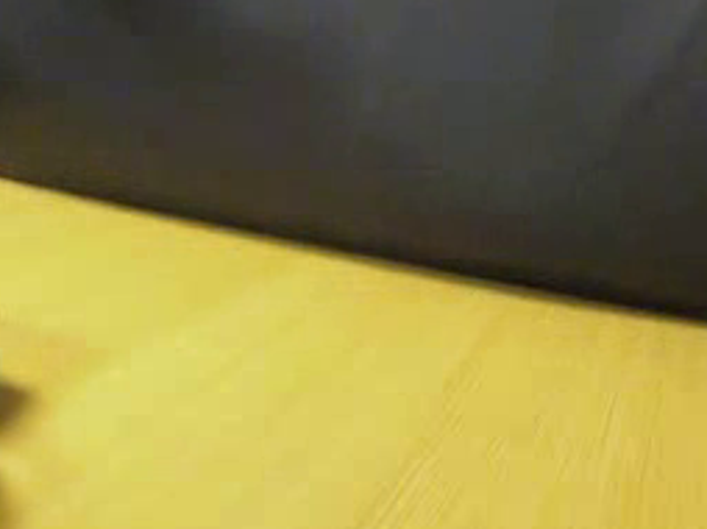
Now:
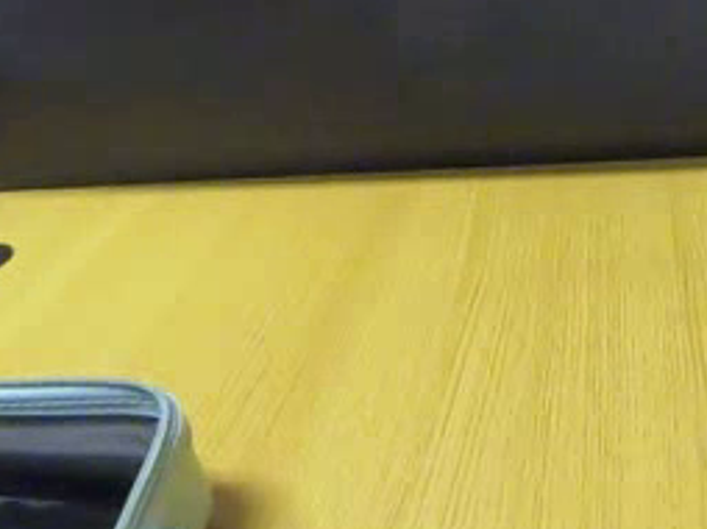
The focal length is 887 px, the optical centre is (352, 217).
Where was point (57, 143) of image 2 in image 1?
[38, 147]
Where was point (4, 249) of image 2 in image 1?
out of view
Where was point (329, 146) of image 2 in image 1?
[235, 197]
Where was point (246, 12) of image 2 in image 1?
[202, 70]
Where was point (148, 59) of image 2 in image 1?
[119, 90]
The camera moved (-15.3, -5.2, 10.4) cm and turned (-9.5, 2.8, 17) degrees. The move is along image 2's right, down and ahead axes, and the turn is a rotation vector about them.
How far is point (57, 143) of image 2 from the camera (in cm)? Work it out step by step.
Match in image 1: (38, 147)
Lens distortion: too large to triangulate
Depth by eye ≈ 74.5 cm
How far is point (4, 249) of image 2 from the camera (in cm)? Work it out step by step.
Match in image 1: out of view, so can't triangulate
Depth by eye ≈ 72.6 cm
